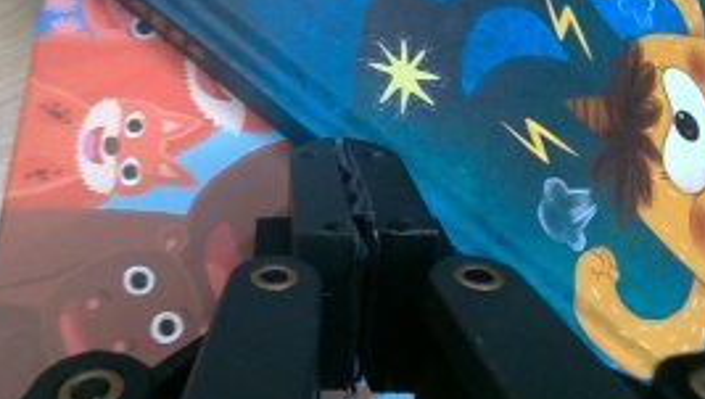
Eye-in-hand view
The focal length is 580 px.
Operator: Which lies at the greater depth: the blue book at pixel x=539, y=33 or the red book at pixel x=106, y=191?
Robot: The blue book is further away.
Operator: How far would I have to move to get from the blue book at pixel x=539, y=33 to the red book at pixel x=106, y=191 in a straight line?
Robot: Close to 4.3 inches.
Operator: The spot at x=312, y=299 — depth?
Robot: The camera is 2.6 inches from the spot at x=312, y=299.
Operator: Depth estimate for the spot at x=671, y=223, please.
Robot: The depth is 5.8 inches.
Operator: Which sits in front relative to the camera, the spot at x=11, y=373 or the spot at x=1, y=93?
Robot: That's the spot at x=11, y=373.
